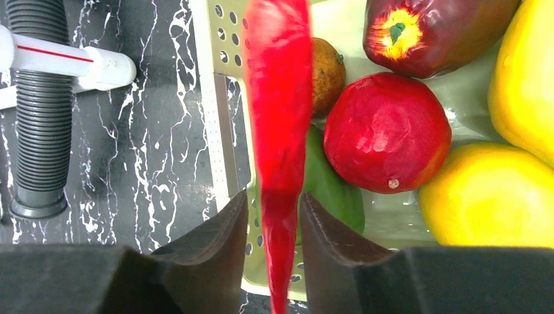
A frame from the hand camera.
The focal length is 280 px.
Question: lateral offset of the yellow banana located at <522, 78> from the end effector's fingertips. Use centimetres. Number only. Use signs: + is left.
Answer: -10.7

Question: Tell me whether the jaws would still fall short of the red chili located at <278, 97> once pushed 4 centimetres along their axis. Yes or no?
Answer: No.

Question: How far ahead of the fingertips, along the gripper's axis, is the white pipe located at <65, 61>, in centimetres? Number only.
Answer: 14.0

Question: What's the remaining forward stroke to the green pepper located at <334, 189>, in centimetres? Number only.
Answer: 1.7

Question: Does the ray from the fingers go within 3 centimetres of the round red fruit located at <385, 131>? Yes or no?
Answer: No.

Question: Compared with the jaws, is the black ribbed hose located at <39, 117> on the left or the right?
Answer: left

